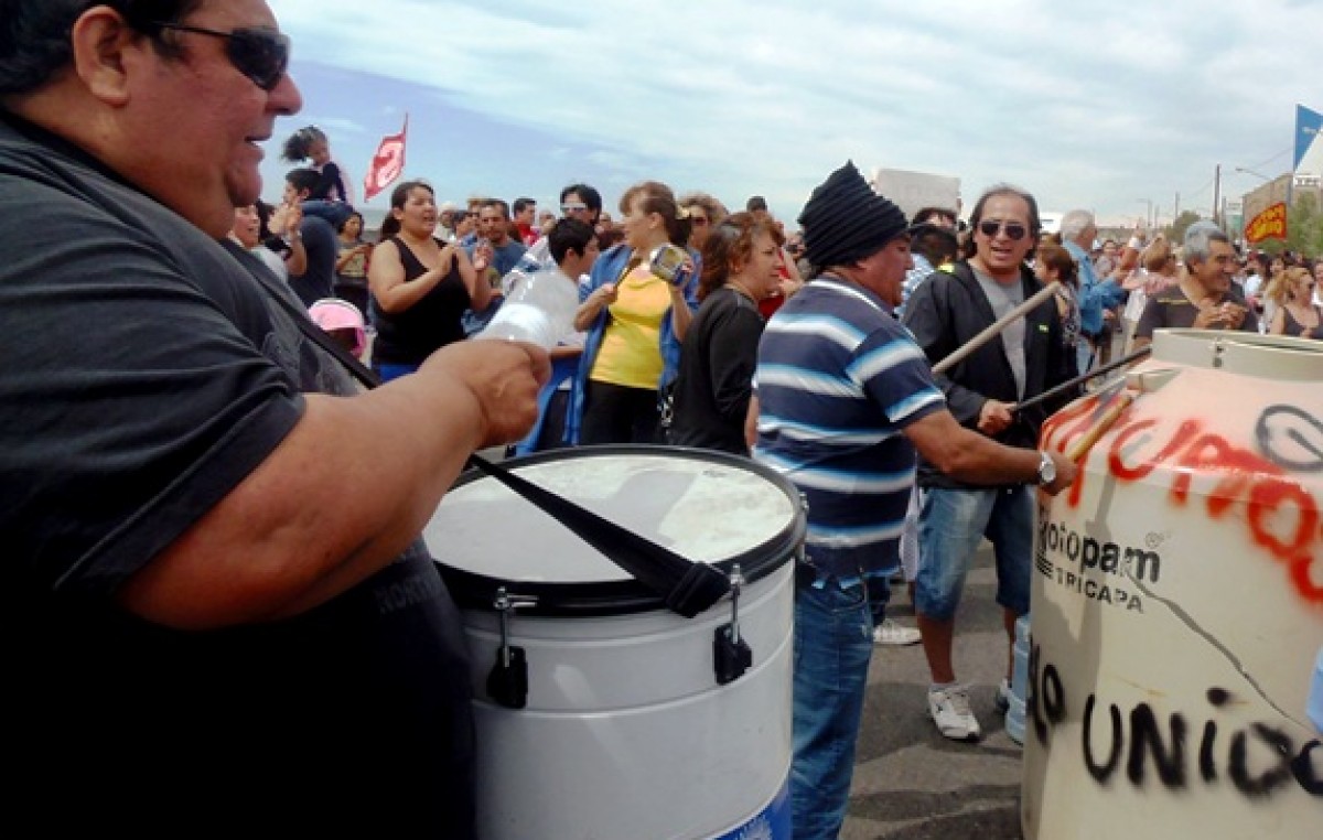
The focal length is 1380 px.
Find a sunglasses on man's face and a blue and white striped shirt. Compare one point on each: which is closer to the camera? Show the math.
Sunglasses on man's face: at (249, 51), depth ≈ 165.7 cm
Blue and white striped shirt: at (842, 418), depth ≈ 297.4 cm
Compare the depths: 165.7 < 297.4
Answer: sunglasses on man's face
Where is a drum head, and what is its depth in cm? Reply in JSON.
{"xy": [622, 496], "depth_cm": 221.3}
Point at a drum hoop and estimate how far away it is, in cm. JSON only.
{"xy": [624, 590], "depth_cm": 180.1}
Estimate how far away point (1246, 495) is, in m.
2.501
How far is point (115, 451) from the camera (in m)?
1.350
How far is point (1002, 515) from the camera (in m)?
4.113
